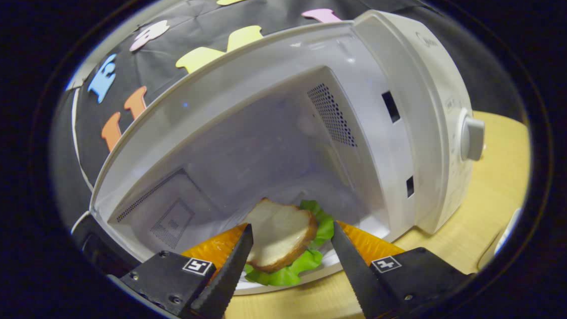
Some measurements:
[INFO] depth of the point at x=388, y=147: 9.3 cm
[INFO] point-to-point distance the point at x=388, y=147–the point at x=193, y=68: 63.0 cm
[INFO] farther from viewpoint the point at x=177, y=76 vs the point at x=390, y=238: the point at x=177, y=76
